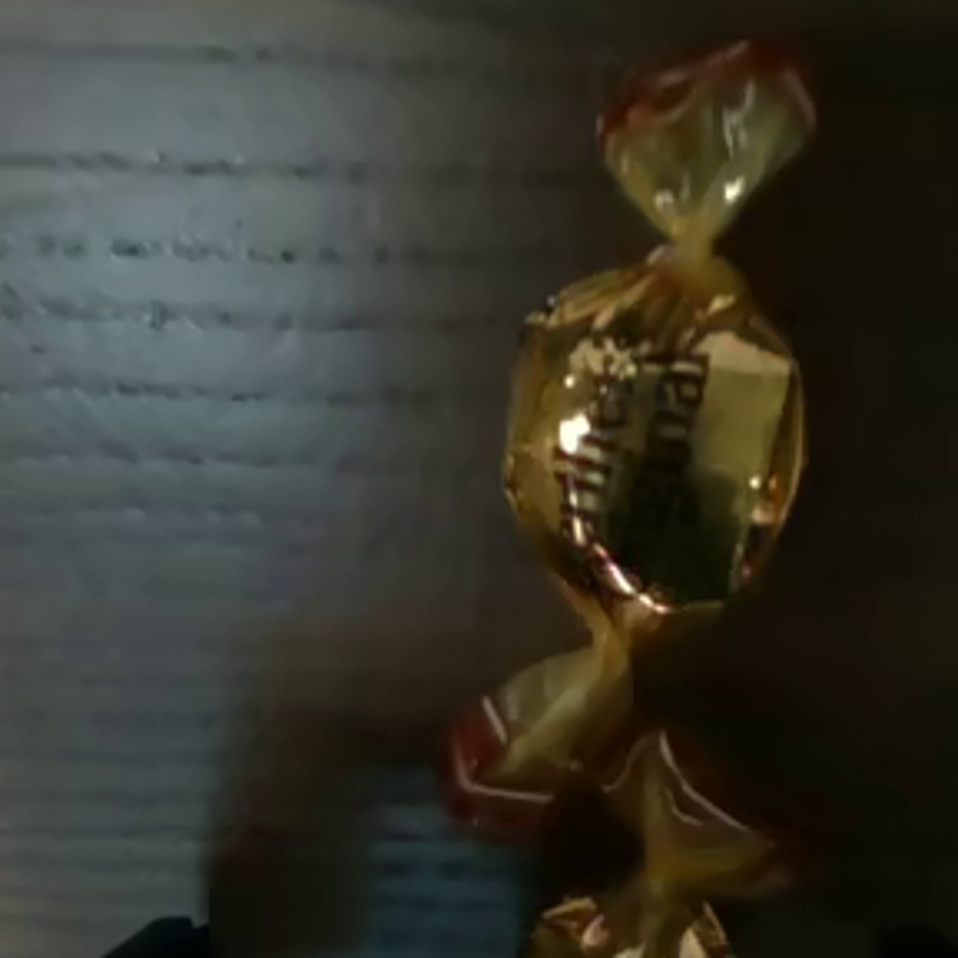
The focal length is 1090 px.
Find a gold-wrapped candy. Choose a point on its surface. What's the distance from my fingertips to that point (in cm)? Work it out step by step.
Where the fingertips would meet: at (577, 928), depth ≈ 9.9 cm
Gold-wrapped candy: at (658, 379), depth ≈ 7.2 cm
Ahead = object depth - fingertip depth = 7.2 - 9.9 = -2.7 cm
Right of the fingertips ≈ 0.5 cm
Down from the fingertips ≈ -4.5 cm
Straight-line distance = sqrt(ahead^2 + right^2 + down^2) = sqrt((-2.7)^2 + 0.5^2 + (-4.5)^2) = 5.3 cm
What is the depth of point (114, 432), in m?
0.09
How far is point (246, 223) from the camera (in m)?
0.08
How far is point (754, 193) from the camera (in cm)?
7.7
